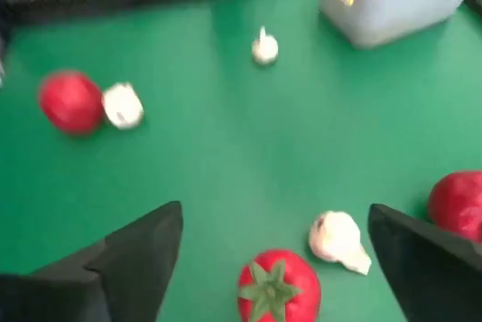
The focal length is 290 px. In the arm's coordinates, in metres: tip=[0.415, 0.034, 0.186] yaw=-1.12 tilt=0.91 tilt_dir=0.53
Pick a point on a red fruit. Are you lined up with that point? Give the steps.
Red fruit: at (280, 290)
Going straight down, the gripper lands at: (281, 277)
Error right in the picture ≈ -0.002 m
Error up in the picture ≈ -0.008 m
Picture right, in the arm's axes = (cos(yaw), sin(yaw)) = (cos(-1.12), sin(-1.12)) = (0.436, -0.900)
Picture up, in the arm's axes = (-sin(yaw), cos(yaw)) = (0.900, 0.436)
Move = error right × picture right + error up × picture up = -0.002 × (0.436, -0.900) + (-0.008) × (0.900, 0.436) = (-0.008, -0.002) m
Goal = tip + move = (0.415, 0.034) + (-0.008, -0.002) = (0.407, 0.032) m
Distance to move = √((-0.008)² + (-0.002)²) = 0.008 m
Lined up (within 0.02 m)? 0.008 < 0.02, so yes
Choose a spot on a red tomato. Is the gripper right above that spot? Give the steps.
Red tomato: at (477, 198)
Going straight down, the gripper lands at: (281, 277)
Error right in the picture ≈ 0.162 m
Error up in the picture ≈ 0.058 m
Picture right, in the arm's axes = (cos(yaw), sin(yaw)) = (cos(-1.12), sin(-1.12)) = (0.436, -0.900)
Picture up, in the arm's axes = (-sin(yaw), cos(yaw)) = (0.900, 0.436)
Move = error right × picture right + error up × picture up = 0.162 × (0.436, -0.900) + 0.058 × (0.900, 0.436) = (0.123, -0.121) m
Goal = tip + move = (0.415, 0.034) + (0.123, -0.121) = (0.538, -0.087) m
Distance to move = √(0.123² + (-0.121)²) = 0.173 m
Lined up (within 0.02 m)? 0.173 ≥ 0.02, so no
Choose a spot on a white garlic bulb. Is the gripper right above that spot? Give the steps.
White garlic bulb: at (264, 48)
Going straight down, the gripper lands at: (281, 277)
Error right in the picture ≈ -0.008 m
Error up in the picture ≈ 0.298 m
Picture right, in the arm's axes = (cos(yaw), sin(yaw)) = (cos(-1.12), sin(-1.12)) = (0.436, -0.900)
Picture up, in the arm's axes = (-sin(yaw), cos(yaw)) = (0.900, 0.436)
Move = error right × picture right + error up × picture up = -0.008 × (0.436, -0.900) + 0.298 × (0.900, 0.436) = (0.265, 0.137) m
Goal = tip + move = (0.415, 0.034) + (0.265, 0.137) = (0.680, 0.171) m
Distance to move = √(0.265² + 0.137²) = 0.298 m
Lined up (within 0.02 m)? 0.298 ≥ 0.02, so no
